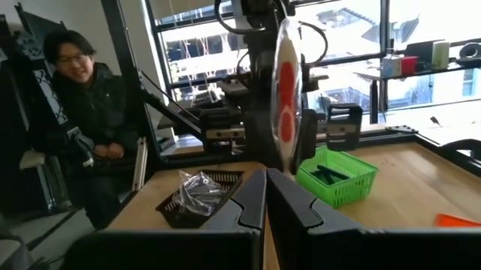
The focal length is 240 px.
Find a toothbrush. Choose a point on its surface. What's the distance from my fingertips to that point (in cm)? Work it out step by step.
Where the fingertips would meet: at (268, 175), depth ≈ 10.9 cm
Toothbrush: at (286, 108), depth ≈ 17.9 cm
Ahead = object depth - fingertip depth = 17.9 - 10.9 = 7.0 cm
Right of the fingertips ≈ 2.0 cm
Down from the fingertips ≈ -3.8 cm
Straight-line distance = √(ahead² + right² + down²) = √(7.0² + 2.0² + (-3.8)²) = 8.2 cm
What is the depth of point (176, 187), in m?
0.591
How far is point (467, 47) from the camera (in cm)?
218.7
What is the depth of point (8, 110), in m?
2.003
